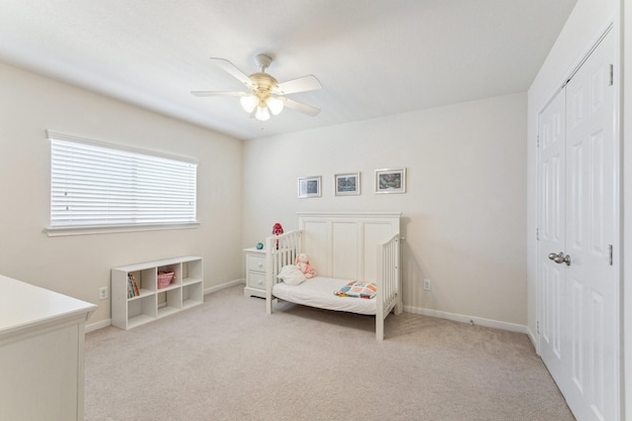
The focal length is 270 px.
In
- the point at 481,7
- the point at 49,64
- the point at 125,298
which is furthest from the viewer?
the point at 125,298

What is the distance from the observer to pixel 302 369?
207 cm

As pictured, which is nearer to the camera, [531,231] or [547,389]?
[547,389]

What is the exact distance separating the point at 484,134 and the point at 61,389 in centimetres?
356

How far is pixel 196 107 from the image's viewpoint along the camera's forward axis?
10.2ft

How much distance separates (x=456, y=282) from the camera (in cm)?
298

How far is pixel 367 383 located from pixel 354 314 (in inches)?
50.6

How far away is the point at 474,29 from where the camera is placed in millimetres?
1765

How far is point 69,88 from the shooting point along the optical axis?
261 centimetres

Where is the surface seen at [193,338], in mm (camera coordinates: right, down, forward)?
(-1147, 1201, 2568)

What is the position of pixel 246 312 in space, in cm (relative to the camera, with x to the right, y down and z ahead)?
(-82, 121, 323)

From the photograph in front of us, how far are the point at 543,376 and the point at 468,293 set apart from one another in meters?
1.01

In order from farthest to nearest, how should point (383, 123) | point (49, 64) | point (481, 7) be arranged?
point (383, 123) → point (49, 64) → point (481, 7)

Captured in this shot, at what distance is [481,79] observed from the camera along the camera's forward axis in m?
2.43

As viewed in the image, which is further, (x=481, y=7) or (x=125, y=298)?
(x=125, y=298)

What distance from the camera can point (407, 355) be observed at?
88.7 inches

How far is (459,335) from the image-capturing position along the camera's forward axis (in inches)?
103

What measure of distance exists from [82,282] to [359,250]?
9.59 feet

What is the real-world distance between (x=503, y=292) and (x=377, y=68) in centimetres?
250

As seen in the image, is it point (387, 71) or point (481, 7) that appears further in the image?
point (387, 71)

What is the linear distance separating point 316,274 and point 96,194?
2.61 metres

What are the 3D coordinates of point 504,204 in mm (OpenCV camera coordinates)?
(1914, -63, 2747)

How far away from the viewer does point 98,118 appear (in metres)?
2.81
